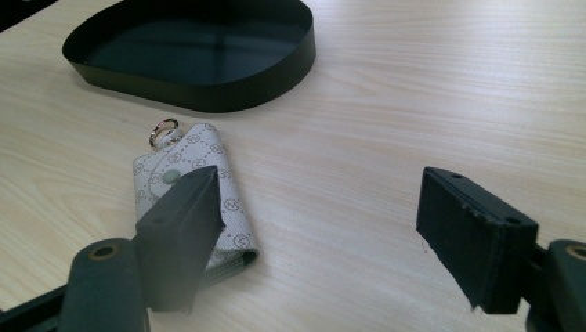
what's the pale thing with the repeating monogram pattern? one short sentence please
it's a small pouch with a snap flap and a metal ring on top.

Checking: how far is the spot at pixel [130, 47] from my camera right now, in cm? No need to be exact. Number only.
36

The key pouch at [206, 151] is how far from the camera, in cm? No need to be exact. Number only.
20

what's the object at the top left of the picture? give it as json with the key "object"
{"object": "black oval tray"}

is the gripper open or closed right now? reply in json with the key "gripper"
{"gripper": "open"}

